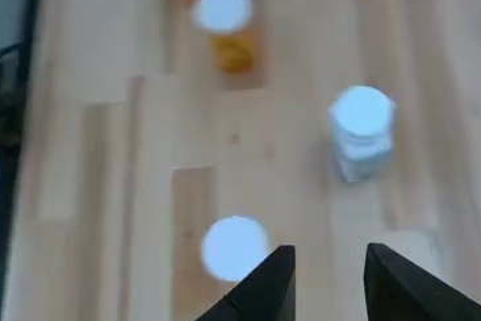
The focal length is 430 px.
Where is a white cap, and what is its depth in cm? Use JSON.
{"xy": [222, 9], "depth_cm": 35.3}
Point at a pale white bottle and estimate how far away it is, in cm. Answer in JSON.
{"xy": [362, 109], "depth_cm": 29.7}
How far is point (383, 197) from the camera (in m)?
0.36
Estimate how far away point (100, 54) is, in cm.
42.7
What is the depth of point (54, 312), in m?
0.35
